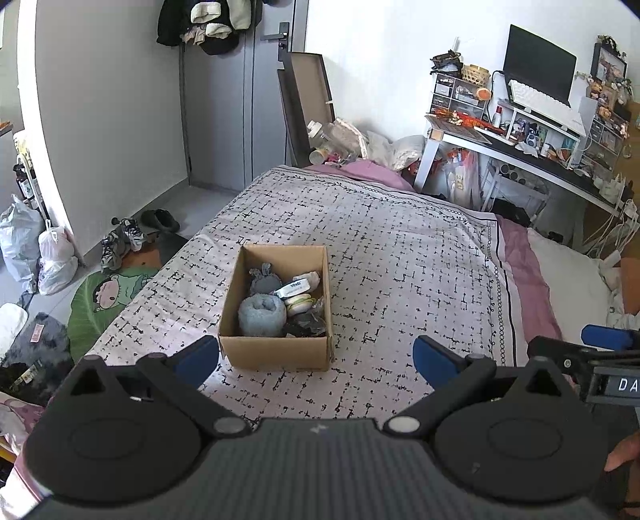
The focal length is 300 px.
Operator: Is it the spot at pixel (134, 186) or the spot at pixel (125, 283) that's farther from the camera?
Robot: Out of the spot at pixel (134, 186) and the spot at pixel (125, 283), the one further from the camera is the spot at pixel (134, 186).
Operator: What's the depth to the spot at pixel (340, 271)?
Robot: The spot at pixel (340, 271) is at a depth of 61.1 centimetres.
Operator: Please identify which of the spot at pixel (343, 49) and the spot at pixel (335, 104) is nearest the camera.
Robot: Of the spot at pixel (335, 104) and the spot at pixel (343, 49), the one nearer the lens is the spot at pixel (343, 49).
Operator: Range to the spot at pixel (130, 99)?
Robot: The camera sees the spot at pixel (130, 99) at a depth of 111.8 centimetres.
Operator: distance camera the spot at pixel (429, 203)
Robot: The camera sees the spot at pixel (429, 203) at a depth of 85.2 centimetres.
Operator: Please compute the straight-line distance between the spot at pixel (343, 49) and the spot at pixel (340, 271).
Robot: In the real scene, the spot at pixel (343, 49) and the spot at pixel (340, 271) are separated by 110.8 centimetres, point to point.
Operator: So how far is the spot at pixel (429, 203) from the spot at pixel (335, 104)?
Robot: The actual distance between the spot at pixel (429, 203) and the spot at pixel (335, 104) is close to 76.8 centimetres.
